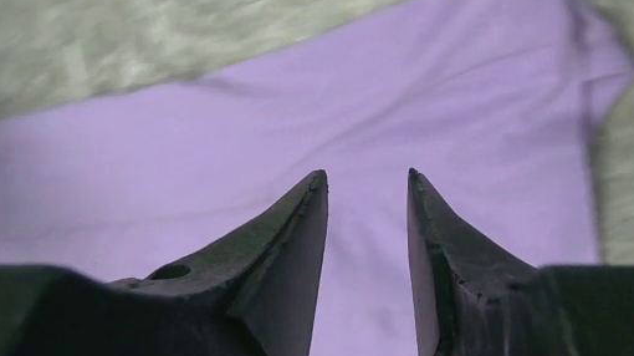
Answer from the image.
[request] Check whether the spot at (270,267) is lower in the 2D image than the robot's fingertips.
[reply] yep
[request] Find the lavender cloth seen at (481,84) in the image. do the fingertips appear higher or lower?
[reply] lower
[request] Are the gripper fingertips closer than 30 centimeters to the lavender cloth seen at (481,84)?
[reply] yep
